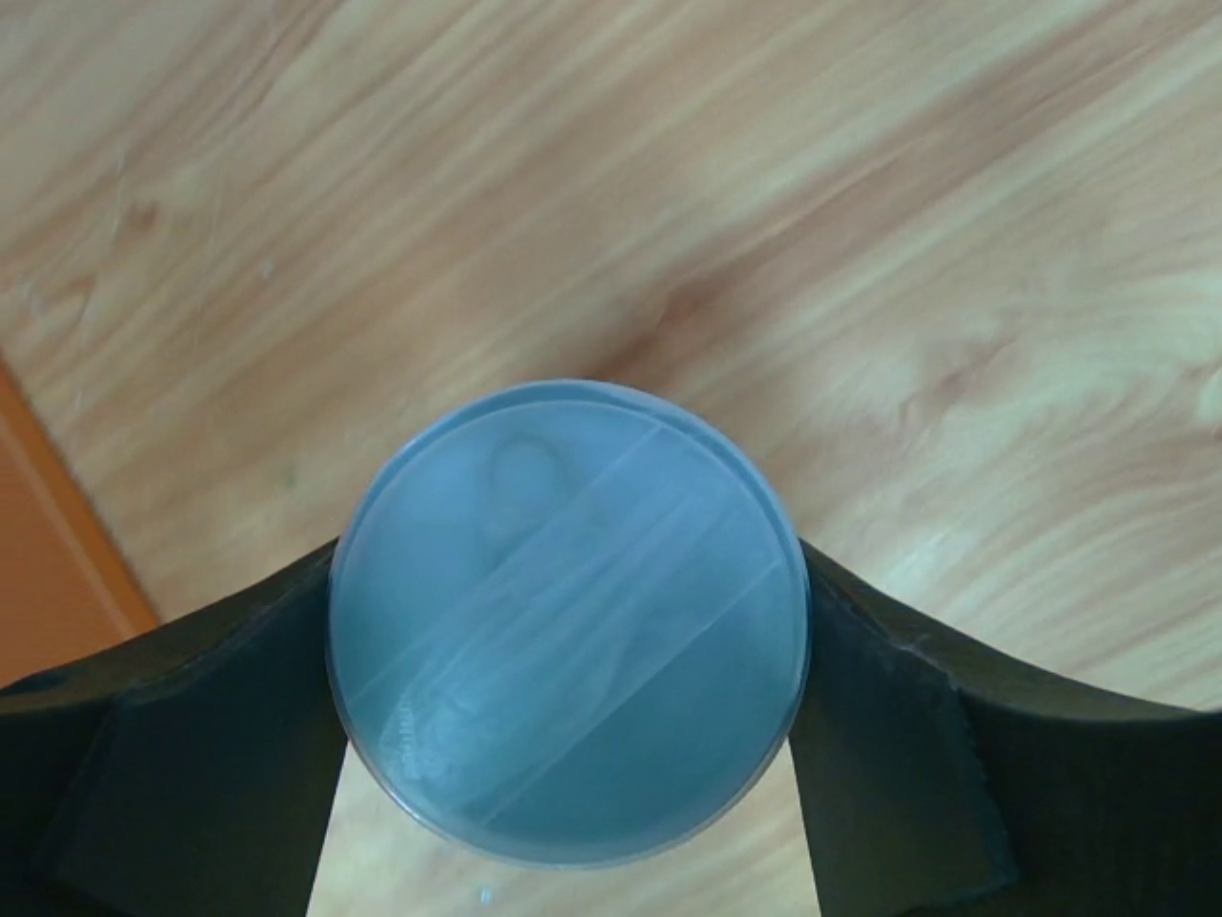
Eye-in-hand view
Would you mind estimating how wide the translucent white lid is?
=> Approximately 0.070 m.
